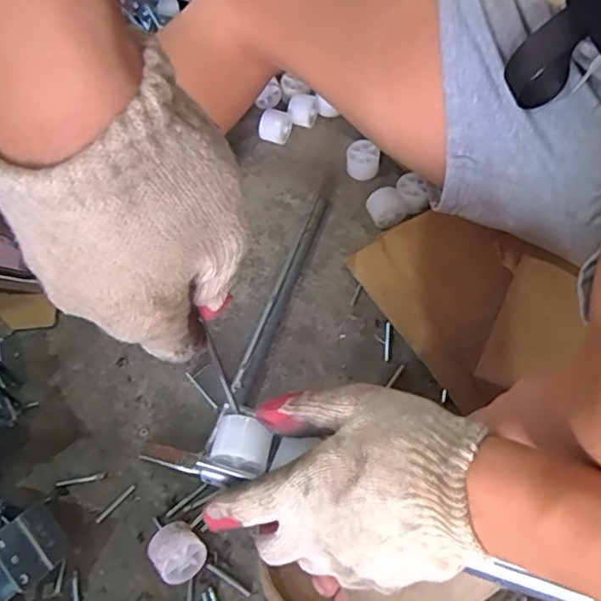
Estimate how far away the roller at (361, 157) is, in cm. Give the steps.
Opposite edges: (362, 139), (362, 181)
Real size ≈ 4.5 cm
Apparent size = 181 - 139 = 42 px
Focal length ≈ 580 px
Depth = focal length × real size / apparent size = 580 × 4.5 / 42 = 62.1 cm
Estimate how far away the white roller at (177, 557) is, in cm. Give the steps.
Opposite edges: (157, 531), (195, 576)
Real size ≈ 4.3 cm
Apparent size = √((195 - 157)² + (576 - 531)²) = 59 px
Depth = focal length × real size / apparent size = 580 × 4.3 / 59 = 42.3 cm
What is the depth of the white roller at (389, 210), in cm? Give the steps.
Opposite edges: (376, 189), (396, 224)
Real size ≈ 4.0 cm
Apparent size = √((396 - 376)² + (224 - 189)²) = 40 px
Depth = focal length × real size / apparent size = 580 × 4.0 / 40 = 58.0 cm
